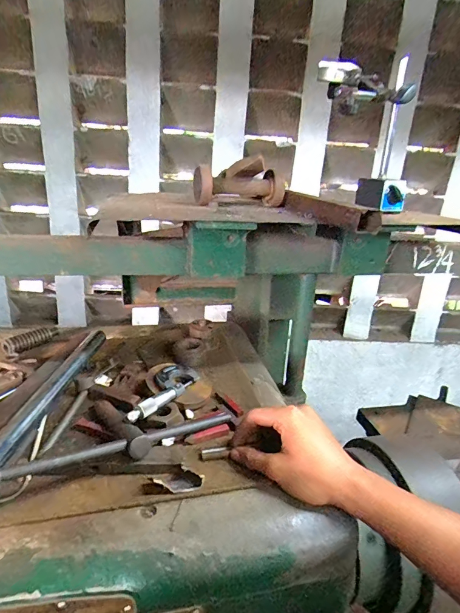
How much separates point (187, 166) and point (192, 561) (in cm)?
133.6

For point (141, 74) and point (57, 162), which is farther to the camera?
point (57, 162)

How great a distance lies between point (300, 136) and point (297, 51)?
251 mm

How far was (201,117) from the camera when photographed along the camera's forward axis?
1340mm

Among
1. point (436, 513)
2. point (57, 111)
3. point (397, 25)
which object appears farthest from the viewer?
point (57, 111)

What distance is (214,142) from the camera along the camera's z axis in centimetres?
135.9

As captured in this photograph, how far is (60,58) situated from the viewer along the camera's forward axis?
4.087 ft

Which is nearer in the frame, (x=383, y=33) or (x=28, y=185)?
(x=383, y=33)

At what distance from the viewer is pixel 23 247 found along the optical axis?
517mm

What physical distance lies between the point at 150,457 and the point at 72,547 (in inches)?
4.19

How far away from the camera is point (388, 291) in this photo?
1676 millimetres

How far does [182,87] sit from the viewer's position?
1.301m

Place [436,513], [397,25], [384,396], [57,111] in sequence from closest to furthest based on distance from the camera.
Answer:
[436,513] < [397,25] < [57,111] < [384,396]

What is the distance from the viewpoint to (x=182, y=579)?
321 mm

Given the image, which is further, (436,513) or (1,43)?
(1,43)

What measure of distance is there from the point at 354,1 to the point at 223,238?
1.125 m

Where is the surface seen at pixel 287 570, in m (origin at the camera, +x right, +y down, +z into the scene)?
(0.052, 0.237, 0.342)

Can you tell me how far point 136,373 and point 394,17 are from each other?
129.4cm

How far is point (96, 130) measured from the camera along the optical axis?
135.2cm

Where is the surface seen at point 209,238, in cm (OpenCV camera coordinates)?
(-2.9, -9.3, 52.3)

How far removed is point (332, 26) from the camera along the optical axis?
3.865ft

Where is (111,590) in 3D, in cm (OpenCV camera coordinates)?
(-9.4, 22.5, 30.1)

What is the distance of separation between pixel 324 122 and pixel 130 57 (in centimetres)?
67.1
